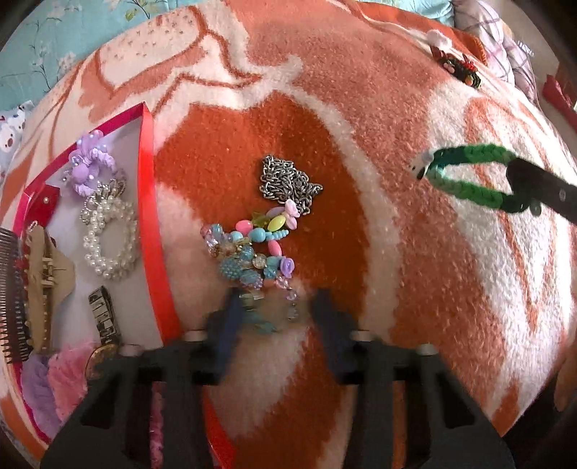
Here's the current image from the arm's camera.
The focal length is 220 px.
farther of point <408, 245> and point <385, 143> = point <385, 143>
depth to point <199, 163> (centimetres) = 15.8
point <229, 58> z-depth (centimetres) = 22.6
point <381, 73> or point <442, 205> farther away = point <381, 73>
measured distance point <408, 245> to point <385, 143> (centimetres) = 8.6
